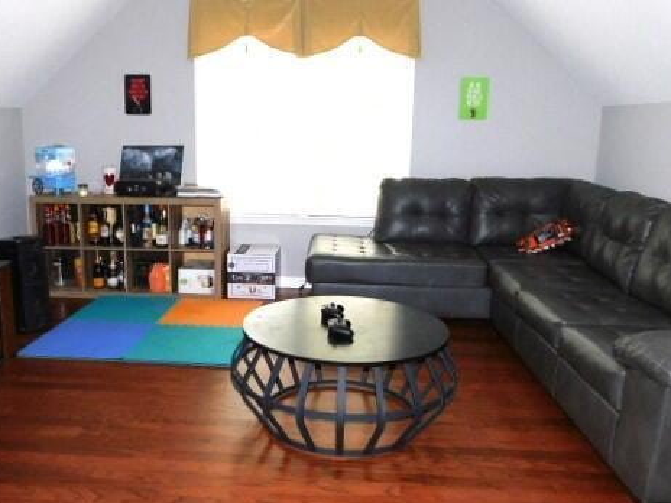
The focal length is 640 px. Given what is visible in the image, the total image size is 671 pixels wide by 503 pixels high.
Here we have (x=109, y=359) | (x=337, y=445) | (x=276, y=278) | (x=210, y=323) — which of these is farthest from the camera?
(x=276, y=278)

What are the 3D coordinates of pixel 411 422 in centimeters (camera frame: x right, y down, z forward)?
(33, 75, 282)

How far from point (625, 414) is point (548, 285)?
1.24m

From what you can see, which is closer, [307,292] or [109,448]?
[109,448]

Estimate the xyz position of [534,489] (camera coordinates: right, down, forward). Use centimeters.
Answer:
(72, 87, 238)

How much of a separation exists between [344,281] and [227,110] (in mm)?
1799

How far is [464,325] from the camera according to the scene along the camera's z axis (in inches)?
167

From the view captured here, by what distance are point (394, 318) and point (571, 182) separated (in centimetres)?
229

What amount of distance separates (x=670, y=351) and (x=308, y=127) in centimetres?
338

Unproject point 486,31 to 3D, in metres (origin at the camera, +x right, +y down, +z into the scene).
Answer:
(1.10, -1.62, 4.79)

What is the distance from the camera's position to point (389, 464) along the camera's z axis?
8.22 ft

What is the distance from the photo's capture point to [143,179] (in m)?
4.63

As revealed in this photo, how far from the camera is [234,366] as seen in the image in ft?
8.75

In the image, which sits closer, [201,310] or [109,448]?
[109,448]

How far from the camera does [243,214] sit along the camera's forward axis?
5071 millimetres

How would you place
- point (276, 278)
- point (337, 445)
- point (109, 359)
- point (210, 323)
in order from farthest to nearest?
1. point (276, 278)
2. point (210, 323)
3. point (109, 359)
4. point (337, 445)

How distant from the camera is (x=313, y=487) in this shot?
91.3 inches

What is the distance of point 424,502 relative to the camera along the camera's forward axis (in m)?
2.27

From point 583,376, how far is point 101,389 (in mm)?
2196

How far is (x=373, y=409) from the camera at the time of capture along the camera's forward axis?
296 cm

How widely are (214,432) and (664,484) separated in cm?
167

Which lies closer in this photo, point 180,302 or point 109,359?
point 109,359

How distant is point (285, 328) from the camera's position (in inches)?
107
